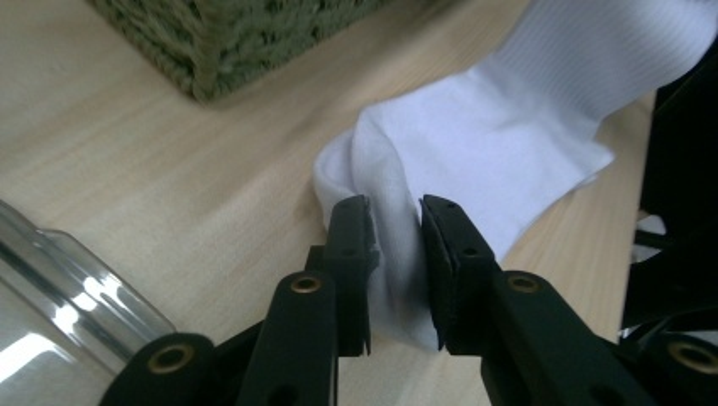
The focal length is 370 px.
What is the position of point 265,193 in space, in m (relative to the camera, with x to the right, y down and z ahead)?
(-0.032, -0.003, 0.123)

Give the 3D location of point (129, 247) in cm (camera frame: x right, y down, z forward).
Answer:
(-6.3, 1.2, 10.0)

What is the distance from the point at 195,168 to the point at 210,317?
4.6 cm

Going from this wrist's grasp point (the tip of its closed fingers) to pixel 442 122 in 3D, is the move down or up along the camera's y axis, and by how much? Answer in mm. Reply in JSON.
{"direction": "up", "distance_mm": 45}

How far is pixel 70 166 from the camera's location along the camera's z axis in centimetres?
10.0

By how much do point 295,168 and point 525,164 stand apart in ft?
0.384

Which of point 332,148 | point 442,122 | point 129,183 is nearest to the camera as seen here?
point 129,183

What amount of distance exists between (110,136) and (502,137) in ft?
0.526

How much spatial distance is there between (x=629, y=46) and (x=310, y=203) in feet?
0.553

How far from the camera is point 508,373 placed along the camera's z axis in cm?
6.1

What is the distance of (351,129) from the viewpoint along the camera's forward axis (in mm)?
148

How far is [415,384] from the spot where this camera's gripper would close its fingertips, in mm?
54

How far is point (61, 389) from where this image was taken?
81mm

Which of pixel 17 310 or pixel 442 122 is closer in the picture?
pixel 17 310

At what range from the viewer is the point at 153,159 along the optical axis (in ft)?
0.364

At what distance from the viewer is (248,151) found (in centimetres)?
12.7

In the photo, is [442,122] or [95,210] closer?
[95,210]

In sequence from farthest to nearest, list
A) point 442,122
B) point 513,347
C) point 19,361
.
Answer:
1. point 442,122
2. point 19,361
3. point 513,347

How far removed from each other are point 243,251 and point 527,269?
0.126 metres

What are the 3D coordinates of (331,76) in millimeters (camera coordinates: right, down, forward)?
(-12, -54, 157)

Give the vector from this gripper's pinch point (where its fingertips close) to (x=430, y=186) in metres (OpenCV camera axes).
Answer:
(0.019, -0.014, 0.035)

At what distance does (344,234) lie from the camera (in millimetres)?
79

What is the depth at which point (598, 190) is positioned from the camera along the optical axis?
0.223 metres

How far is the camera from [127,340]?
0.295ft

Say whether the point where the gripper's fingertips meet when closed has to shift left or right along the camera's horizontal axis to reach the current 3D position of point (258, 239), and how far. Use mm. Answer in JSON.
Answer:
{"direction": "left", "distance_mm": 42}

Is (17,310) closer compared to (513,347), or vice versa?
(513,347)

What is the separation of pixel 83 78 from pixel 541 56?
19.5cm
